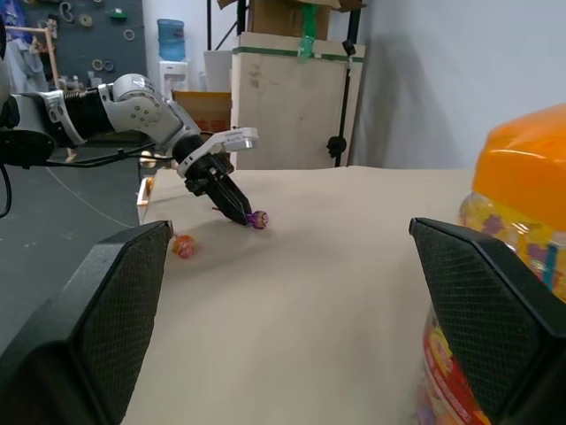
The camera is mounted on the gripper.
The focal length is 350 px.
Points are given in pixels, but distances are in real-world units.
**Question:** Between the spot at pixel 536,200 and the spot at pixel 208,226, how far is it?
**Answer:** Approx. 40.3cm

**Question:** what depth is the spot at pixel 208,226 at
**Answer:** Approx. 48.2cm

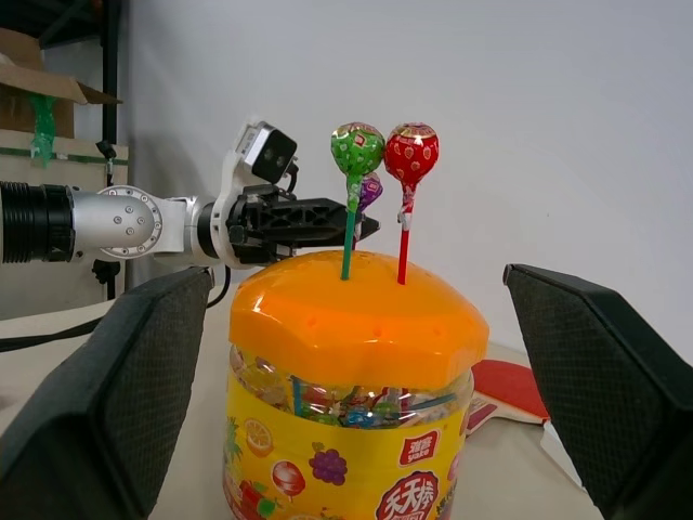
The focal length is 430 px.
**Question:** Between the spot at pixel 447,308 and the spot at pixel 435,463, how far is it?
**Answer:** Approx. 8.0cm

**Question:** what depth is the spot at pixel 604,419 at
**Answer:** Approx. 6.6cm

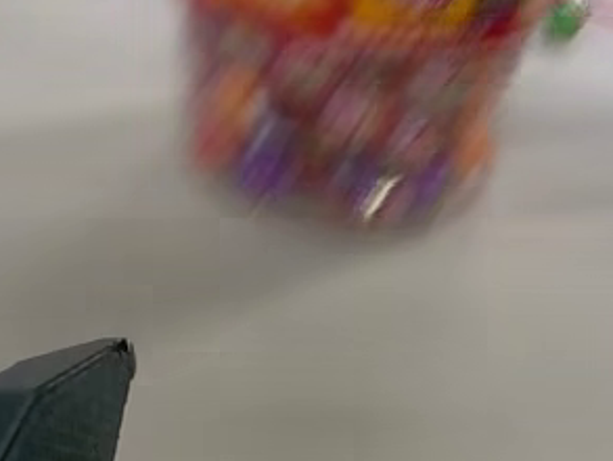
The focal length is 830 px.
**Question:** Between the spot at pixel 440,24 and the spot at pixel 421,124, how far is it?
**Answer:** Approx. 3.5cm

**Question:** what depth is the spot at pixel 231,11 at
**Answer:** Approx. 29.4cm

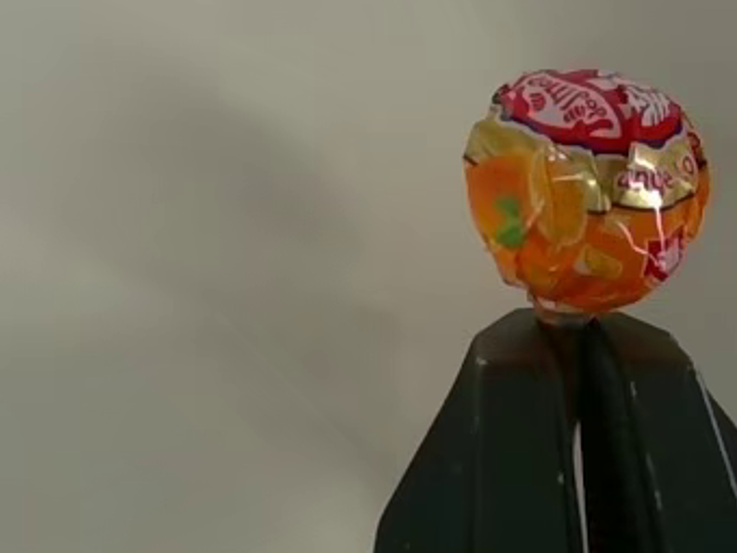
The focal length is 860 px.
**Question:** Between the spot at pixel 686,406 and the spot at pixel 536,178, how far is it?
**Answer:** Approx. 2.6cm

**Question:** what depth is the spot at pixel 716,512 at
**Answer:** Approx. 6.2cm

